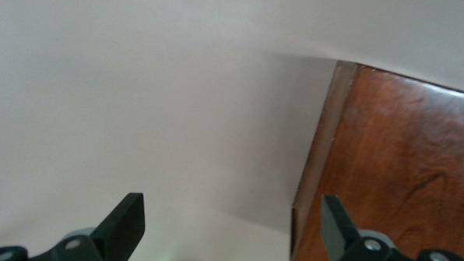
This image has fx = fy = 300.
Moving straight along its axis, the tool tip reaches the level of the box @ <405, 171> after 25.3 cm.
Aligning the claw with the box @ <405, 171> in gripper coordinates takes 22.6 cm right and 6.7 cm down.
